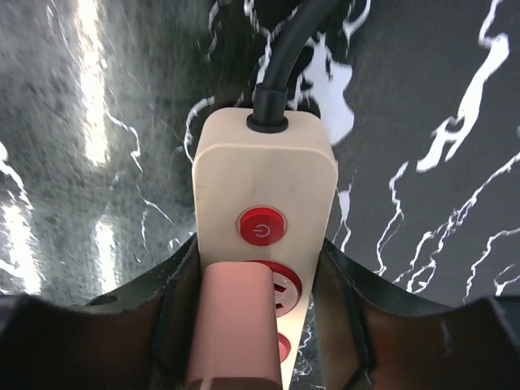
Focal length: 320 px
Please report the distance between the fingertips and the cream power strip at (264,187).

roughly 57 millimetres

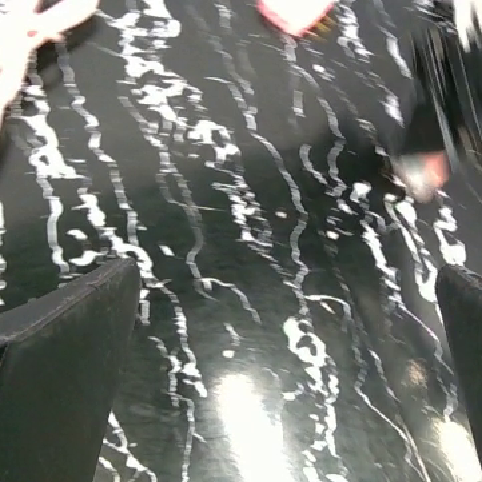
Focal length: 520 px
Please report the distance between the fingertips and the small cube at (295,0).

roughly 433 millimetres

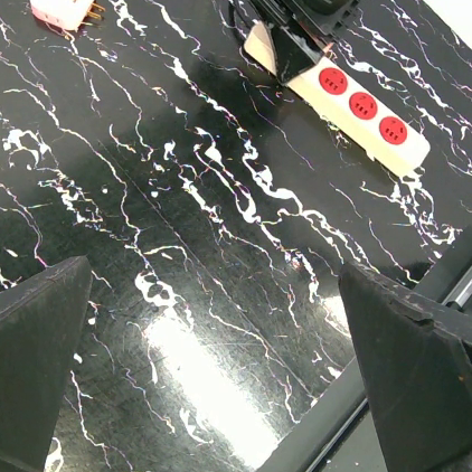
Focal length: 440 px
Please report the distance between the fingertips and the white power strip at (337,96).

roughly 404 millimetres

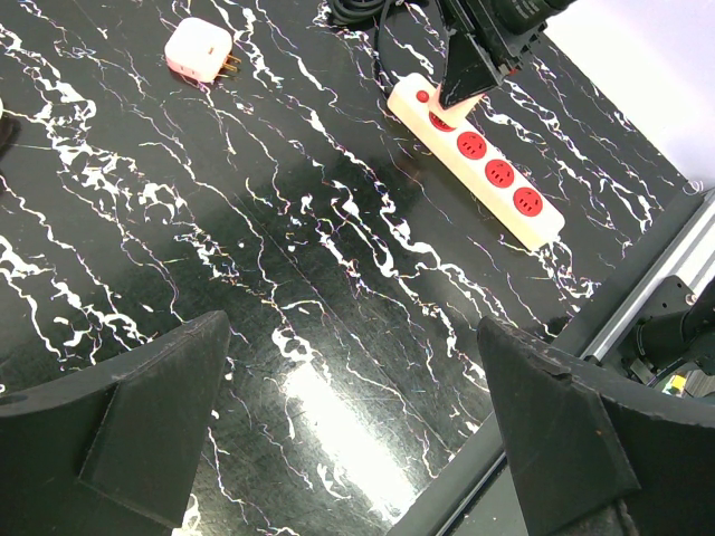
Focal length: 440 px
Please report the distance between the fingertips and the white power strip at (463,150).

roughly 391 millimetres

